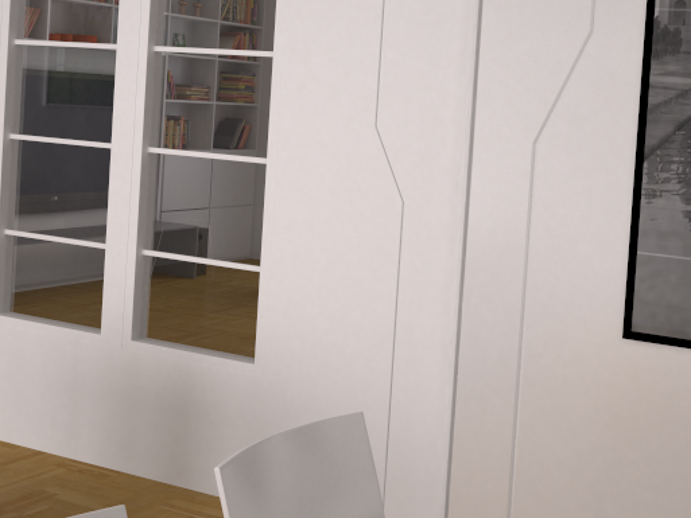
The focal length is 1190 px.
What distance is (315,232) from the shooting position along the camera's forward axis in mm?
4396

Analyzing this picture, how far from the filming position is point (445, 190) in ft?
13.5

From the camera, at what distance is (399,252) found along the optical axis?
4223 mm

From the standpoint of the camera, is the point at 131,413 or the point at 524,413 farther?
the point at 131,413

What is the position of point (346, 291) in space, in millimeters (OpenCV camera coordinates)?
(7, 114, 4346)

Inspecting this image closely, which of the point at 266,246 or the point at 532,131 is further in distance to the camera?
the point at 266,246

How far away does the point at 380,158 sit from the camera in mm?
4229

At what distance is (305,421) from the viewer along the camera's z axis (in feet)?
14.7

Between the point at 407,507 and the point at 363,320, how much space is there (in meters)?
0.67

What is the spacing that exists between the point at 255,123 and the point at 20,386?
63.4 inches

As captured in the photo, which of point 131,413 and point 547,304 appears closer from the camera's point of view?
point 547,304

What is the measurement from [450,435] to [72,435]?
1.76m

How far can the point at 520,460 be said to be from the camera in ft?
12.7

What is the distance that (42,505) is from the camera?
455 cm

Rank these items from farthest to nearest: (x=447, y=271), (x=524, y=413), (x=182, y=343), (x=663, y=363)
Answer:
(x=182, y=343) > (x=447, y=271) > (x=524, y=413) > (x=663, y=363)

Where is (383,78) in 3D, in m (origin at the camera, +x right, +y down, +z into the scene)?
(0.13, -0.64, 4.20)

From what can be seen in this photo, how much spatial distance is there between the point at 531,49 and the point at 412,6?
1.87 ft

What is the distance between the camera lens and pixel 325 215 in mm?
4368

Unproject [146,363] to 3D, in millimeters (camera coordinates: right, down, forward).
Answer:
(-784, 410, 4858)

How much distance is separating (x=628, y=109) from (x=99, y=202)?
235 cm

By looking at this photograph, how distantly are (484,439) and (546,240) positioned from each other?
27.2 inches

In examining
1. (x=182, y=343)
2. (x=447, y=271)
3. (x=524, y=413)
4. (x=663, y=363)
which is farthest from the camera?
(x=182, y=343)

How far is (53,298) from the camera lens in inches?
203
